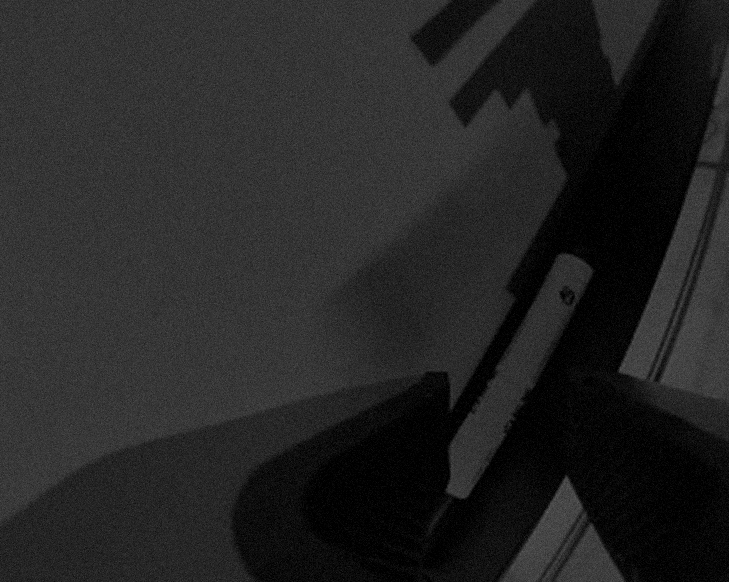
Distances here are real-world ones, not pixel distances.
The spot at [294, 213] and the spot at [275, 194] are 0.7 cm apart.
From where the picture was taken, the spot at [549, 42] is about 11.2 cm away.
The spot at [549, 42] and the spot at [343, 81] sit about 9.1 cm from each other.
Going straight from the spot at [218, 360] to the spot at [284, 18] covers 8.9 cm.
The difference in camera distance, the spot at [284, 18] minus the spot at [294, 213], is -2.3 cm.
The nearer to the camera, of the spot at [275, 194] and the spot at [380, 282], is the spot at [275, 194].
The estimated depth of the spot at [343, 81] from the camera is 9.2 cm.
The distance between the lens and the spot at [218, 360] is 10.7 cm.
